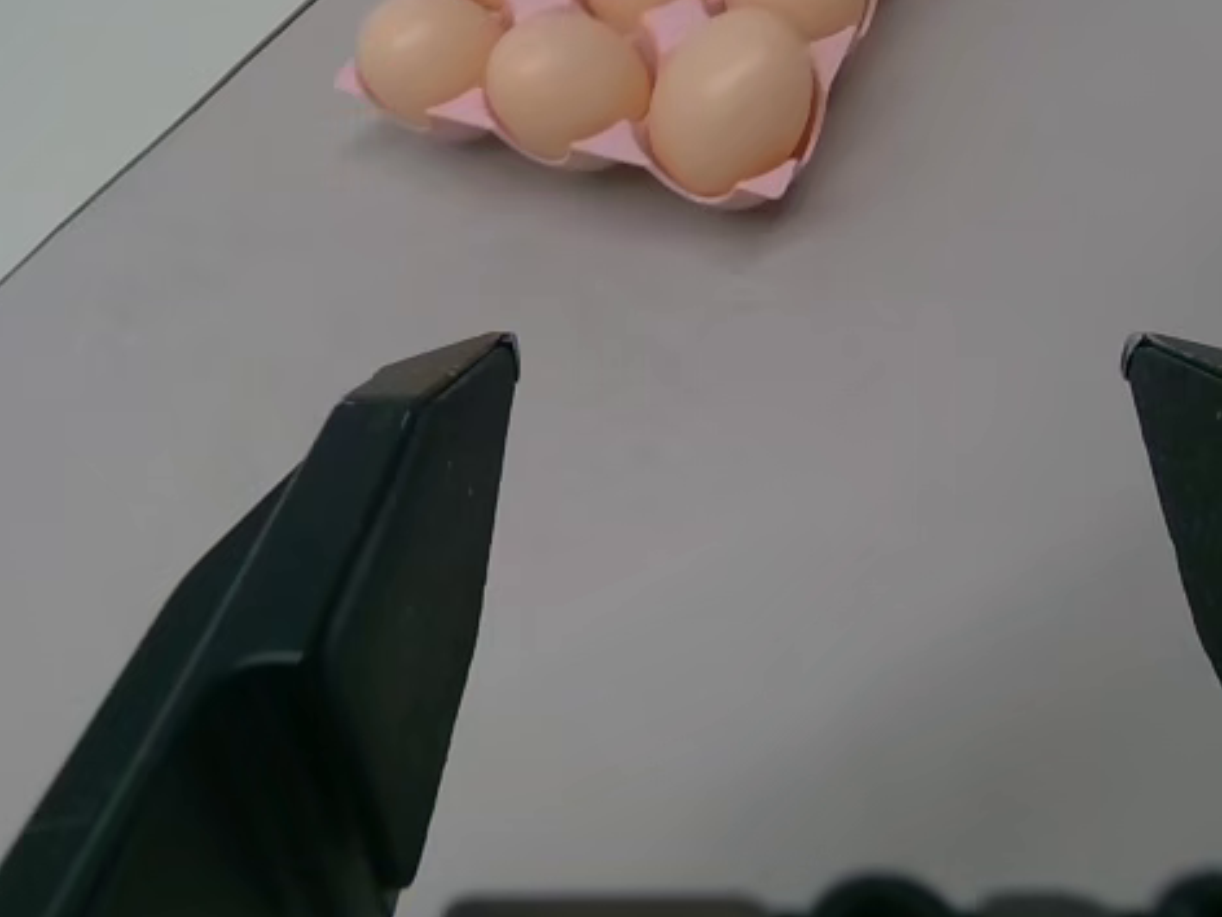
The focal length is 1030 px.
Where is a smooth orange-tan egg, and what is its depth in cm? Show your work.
Position in the image: (563, 76)
Endpoints: (496, 113), (629, 44)
Span in pixels = sqrt((629 - 496)**2 + (113 - 44)**2) = 150 px
Actual span ~ 4.0 cm
Depth = focal length * actual span / span in pixels = 1030 * 4.0 / 150 = 27.5 cm
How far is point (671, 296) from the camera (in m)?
0.262
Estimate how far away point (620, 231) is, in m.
0.278
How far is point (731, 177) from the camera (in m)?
0.254
